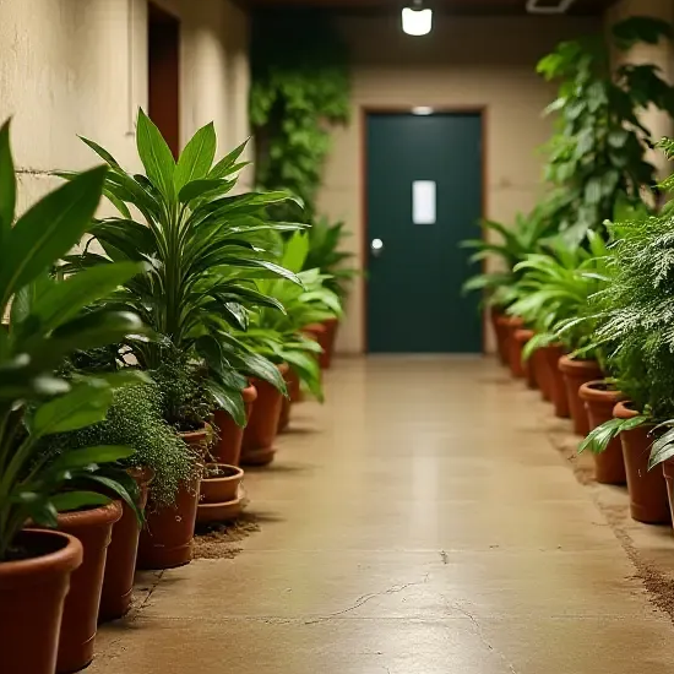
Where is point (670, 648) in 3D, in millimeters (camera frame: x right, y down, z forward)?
(837, 783, 3490)

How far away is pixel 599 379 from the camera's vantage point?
265 inches

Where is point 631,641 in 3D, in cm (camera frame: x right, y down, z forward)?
(75, 78, 356)

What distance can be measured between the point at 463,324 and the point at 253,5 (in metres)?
3.04

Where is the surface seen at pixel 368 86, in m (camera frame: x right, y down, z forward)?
(0.25, -1.99, 11.20)

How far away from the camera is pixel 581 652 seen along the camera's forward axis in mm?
3466

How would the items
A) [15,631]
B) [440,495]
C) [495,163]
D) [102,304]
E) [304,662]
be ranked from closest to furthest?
[15,631] → [304,662] → [102,304] → [440,495] → [495,163]

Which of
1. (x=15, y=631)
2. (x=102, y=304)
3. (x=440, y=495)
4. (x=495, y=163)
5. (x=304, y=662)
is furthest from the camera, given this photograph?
(x=495, y=163)

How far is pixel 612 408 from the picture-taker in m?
5.79

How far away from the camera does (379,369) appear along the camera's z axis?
10.5 metres

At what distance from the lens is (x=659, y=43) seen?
26.2 feet

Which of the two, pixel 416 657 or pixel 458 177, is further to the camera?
pixel 458 177

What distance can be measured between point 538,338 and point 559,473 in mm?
1105

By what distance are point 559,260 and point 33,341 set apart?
5835mm

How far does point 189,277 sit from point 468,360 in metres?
6.78

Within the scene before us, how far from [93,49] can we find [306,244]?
59.2 inches

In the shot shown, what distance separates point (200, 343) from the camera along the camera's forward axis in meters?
4.55

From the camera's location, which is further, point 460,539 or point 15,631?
point 460,539

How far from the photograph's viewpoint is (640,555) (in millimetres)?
4491

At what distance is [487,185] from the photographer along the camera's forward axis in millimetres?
11253

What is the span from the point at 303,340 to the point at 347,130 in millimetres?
5118

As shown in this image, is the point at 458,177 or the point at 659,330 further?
the point at 458,177

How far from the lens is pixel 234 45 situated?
10.2 m
